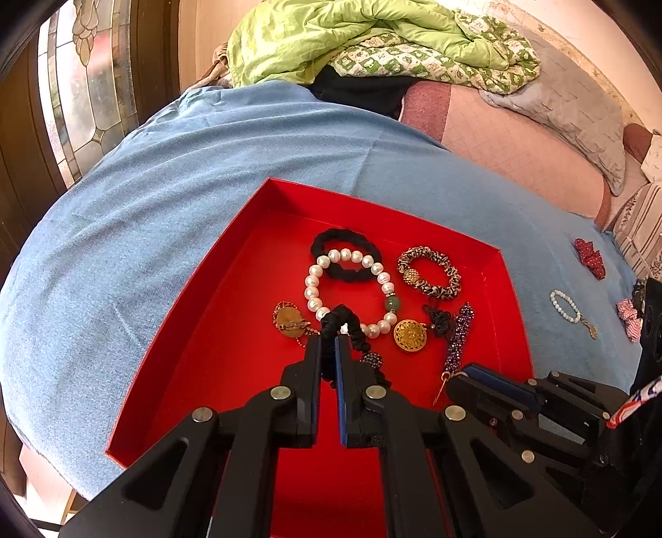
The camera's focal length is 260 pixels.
Tell me: the point at (480,144) or the point at (161,158), which is nearer the camera? Answer in a sentence.
The closer one is the point at (161,158).

Tell me: the point at (213,122) or the point at (219,315), which is nearer the camera? Answer in a sentence.
The closer one is the point at (219,315).

Tell me: the point at (311,452) or the point at (462,169), which is nearer the camera? Answer in a sentence.
The closer one is the point at (311,452).

Are the camera and the point at (447,299) less than 0.42 m apart?
Yes

Work out how far the point at (447,299) is from the point at (480,144). Roughly is fine. Tell me briefly.
Estimated: 0.53 m.

